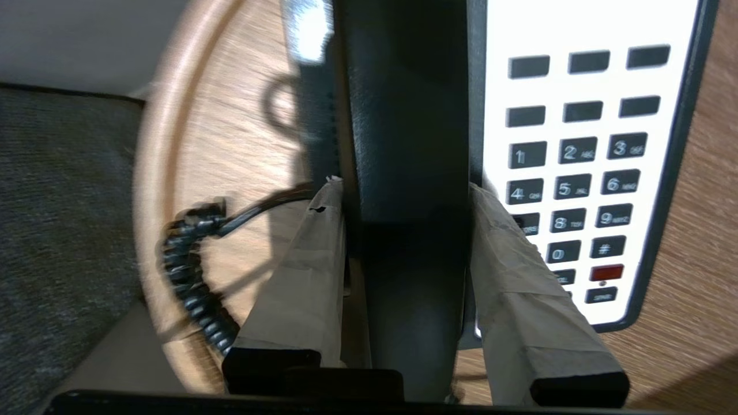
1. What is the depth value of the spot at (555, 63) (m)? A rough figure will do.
0.13
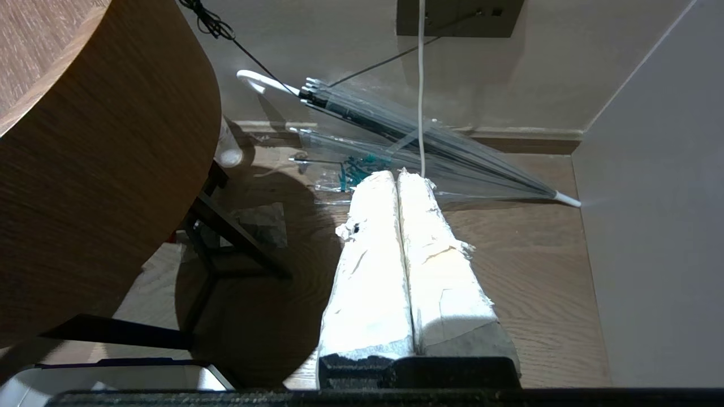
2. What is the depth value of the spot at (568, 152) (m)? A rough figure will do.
0.81
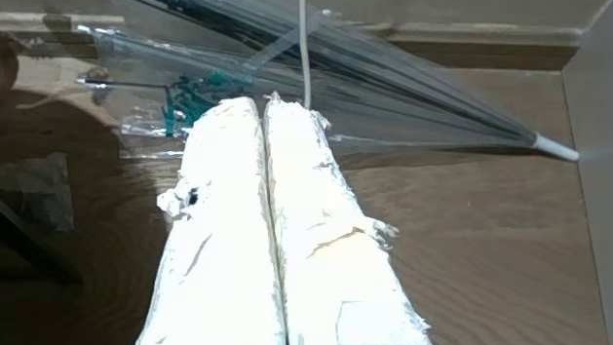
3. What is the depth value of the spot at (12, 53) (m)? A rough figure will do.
0.80
